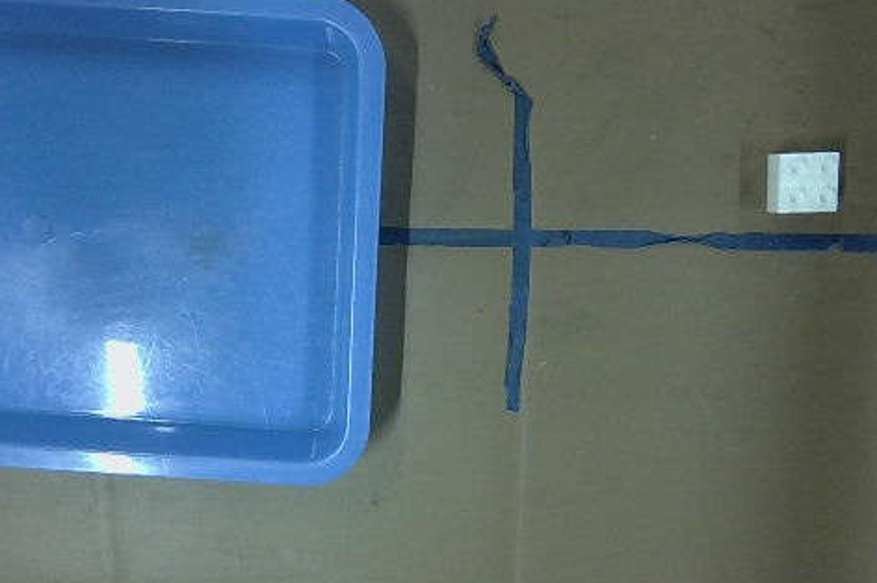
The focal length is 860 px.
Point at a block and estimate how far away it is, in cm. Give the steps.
Position in the image: (801, 179)
Opposite edges: (768, 182), (838, 182)
Apparent size = 838 - 768 = 70 px
Real size ≈ 3.6 cm
Depth = focal length · real size / apparent size = 860 · 3.6 / 70 = 44.2 cm
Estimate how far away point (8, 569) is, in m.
0.53
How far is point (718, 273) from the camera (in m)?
0.49
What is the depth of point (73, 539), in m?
0.52
